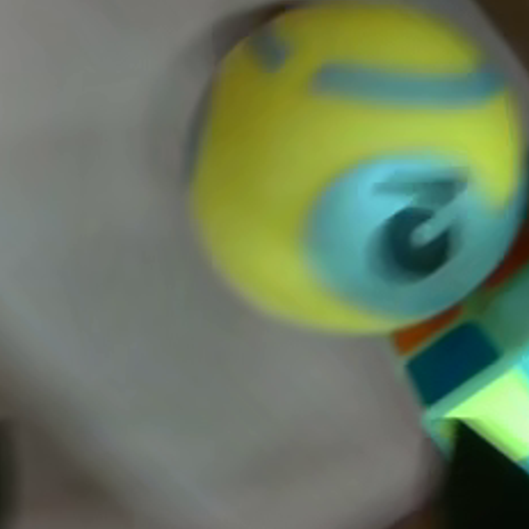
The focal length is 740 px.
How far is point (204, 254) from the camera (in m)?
0.169
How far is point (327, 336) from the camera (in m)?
0.174
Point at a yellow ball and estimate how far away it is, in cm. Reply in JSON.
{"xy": [356, 160], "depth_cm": 10.6}
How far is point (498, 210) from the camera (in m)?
0.110
